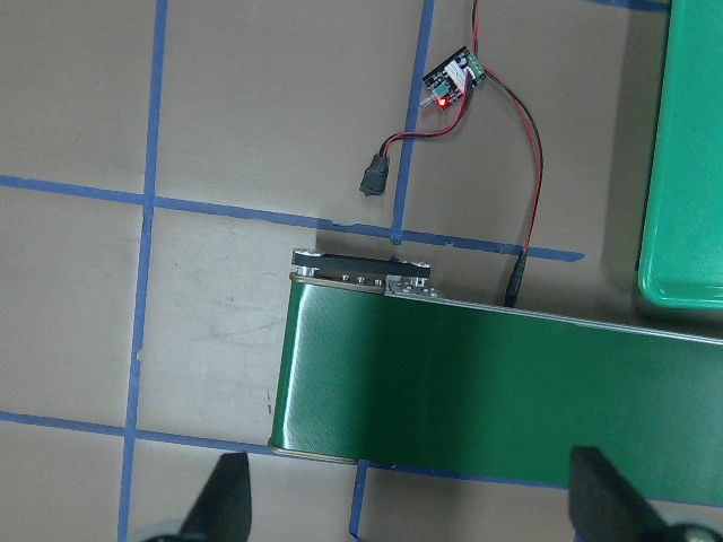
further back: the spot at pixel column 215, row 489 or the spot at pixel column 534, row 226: The spot at pixel column 534, row 226.
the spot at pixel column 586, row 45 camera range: 48cm.
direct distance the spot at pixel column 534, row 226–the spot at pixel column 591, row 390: 16cm.
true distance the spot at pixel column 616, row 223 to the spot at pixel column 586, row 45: 17cm.
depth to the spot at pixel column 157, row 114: 49cm.
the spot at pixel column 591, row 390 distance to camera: 45cm.
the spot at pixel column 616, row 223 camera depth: 51cm.
